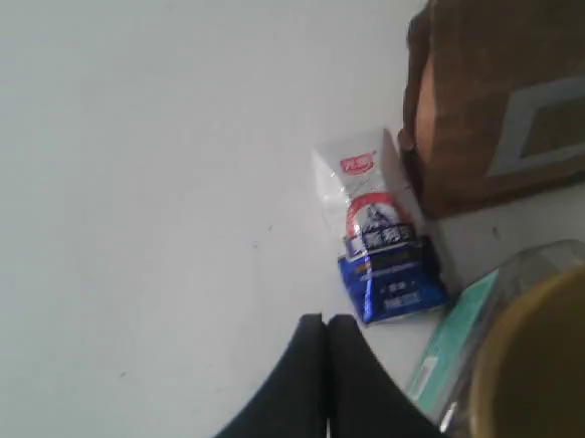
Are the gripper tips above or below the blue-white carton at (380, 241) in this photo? In the photo, the gripper tips are below the blue-white carton at (380, 241).
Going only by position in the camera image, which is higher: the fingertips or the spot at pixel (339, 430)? In the camera image, the fingertips appear higher than the spot at pixel (339, 430).
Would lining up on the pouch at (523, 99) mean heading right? Yes
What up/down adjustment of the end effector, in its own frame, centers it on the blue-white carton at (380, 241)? It's 2.7 centimeters down.
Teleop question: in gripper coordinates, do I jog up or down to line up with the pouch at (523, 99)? Shift up.
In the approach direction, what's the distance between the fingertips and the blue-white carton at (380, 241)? Close to 12.9 centimeters.
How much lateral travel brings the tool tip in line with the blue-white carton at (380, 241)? Just about 2.9 centimeters right.
